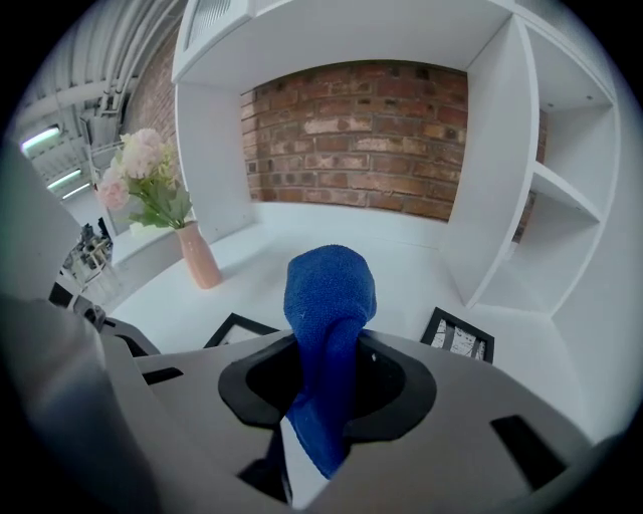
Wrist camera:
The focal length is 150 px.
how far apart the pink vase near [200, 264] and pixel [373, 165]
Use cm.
~50.9 cm

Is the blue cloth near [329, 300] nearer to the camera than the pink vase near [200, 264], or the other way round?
The blue cloth

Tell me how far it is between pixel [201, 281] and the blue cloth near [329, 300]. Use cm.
~29.1 cm

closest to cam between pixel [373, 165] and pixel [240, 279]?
Pixel [240, 279]

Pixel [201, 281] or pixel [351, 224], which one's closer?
Pixel [201, 281]

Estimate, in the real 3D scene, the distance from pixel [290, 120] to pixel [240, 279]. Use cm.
~52.7 cm

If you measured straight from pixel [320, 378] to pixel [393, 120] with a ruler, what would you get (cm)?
~55.5 cm

